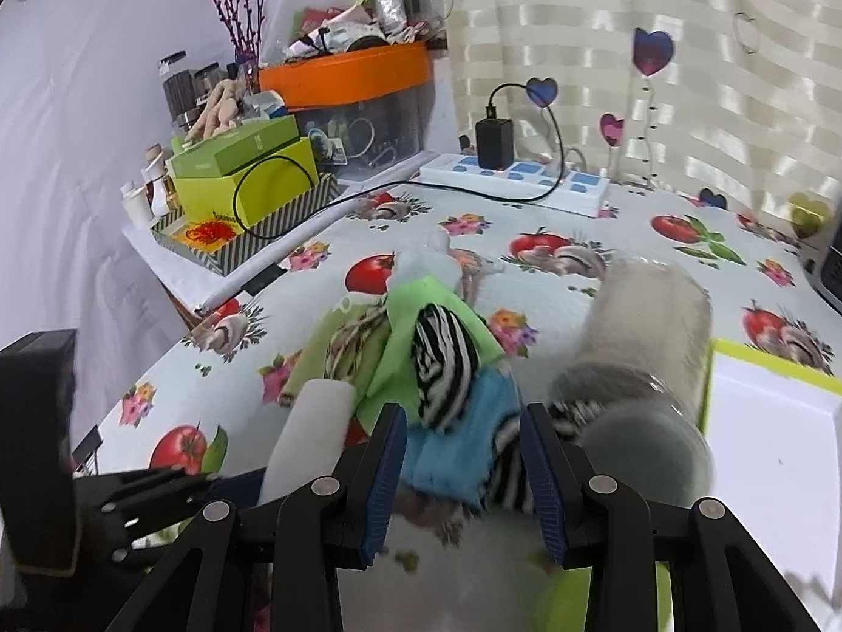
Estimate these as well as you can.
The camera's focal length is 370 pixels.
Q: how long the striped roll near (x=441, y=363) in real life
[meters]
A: Roughly 0.068 m at its longest.
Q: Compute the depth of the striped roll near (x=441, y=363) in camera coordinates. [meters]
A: It's about 0.202 m away.
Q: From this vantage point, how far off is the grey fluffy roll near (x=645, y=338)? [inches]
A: I'd estimate 7.2 in.
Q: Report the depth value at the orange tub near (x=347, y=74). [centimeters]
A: 41.8 cm.
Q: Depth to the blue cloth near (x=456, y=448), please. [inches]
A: 7.7 in.
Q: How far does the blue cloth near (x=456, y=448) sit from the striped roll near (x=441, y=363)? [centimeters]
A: I get 4.8 cm.
